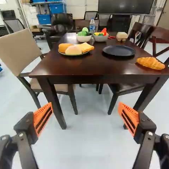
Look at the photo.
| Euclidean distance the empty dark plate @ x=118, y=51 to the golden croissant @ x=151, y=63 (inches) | 11.2 |
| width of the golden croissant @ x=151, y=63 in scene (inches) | 2.7 |
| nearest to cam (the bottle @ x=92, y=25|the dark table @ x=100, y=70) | dark table |
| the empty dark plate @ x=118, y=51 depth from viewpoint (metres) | 0.674 |
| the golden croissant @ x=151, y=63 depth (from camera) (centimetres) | 45.7 |
